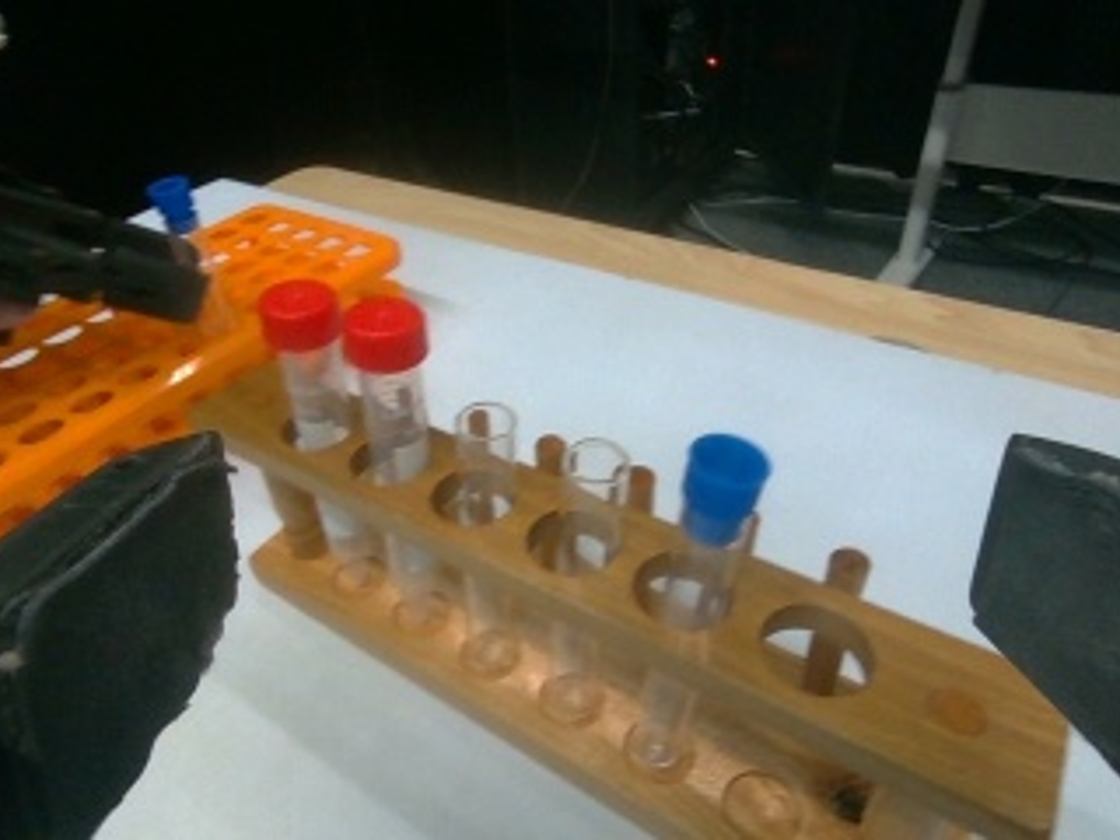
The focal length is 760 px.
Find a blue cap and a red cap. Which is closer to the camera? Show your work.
Blue cap: at (729, 470), depth ≈ 14.9 cm
Red cap: at (383, 320), depth ≈ 18.4 cm
Compare the depths: 14.9 < 18.4
Closer to the camera: blue cap
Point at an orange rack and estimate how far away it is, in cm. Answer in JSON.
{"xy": [54, 400], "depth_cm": 32.0}
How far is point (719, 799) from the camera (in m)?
0.202
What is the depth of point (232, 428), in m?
0.232
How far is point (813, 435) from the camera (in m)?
0.335
